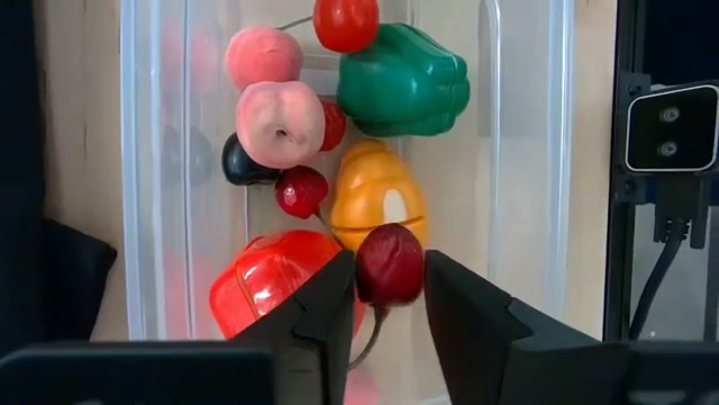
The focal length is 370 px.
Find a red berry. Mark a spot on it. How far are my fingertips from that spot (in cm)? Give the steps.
Where the fingertips would meet: pixel (395, 269), depth ≈ 11.0 cm
Red berry: pixel (300, 186), depth ≈ 15.3 cm
Ahead = object depth − fingertip depth = 15.3 − 11.0 = 4.3 cm
Right of the fingertips ≈ -3.6 cm
Down from the fingertips ≈ -2.7 cm
Total distance = √(ahead² + right² + down²) = √(4.3² + (-3.6)² + (-2.7)²) = 6.2 cm
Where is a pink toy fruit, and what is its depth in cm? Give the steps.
Position in the image: (281, 113)
Edges: (237, 127), (325, 124)
Size in pixels = √((325 − 237)² + (127 − 124)²) = 88 px
Actual size ≈ 3.0 cm
Distance from the camera = focal length × actual size ÷ size in pixels = 370 × 3.0 ÷ 88 = 12.6 cm
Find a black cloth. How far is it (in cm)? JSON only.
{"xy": [56, 262], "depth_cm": 13.8}
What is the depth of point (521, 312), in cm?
6.8
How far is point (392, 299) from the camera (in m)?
0.093
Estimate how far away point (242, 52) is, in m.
0.140
